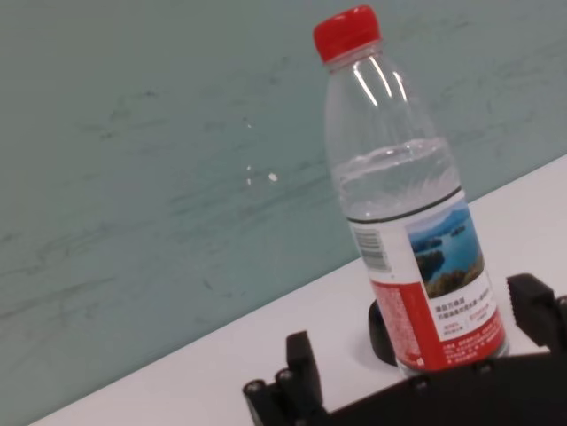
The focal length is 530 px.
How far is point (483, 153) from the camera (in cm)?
67.0
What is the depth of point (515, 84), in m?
0.680
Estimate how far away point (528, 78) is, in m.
0.687
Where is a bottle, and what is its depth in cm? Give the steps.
Location: (394, 173)
Opposite edges: (342, 210), (457, 171)
Apparent size = sqrt((457 - 342)^2 + (210 - 171)^2) = 121 px
Actual size ≈ 6.2 cm
Distance from the camera = focal length * actual size / apparent size = 530 * 6.2 / 121 = 27.2 cm
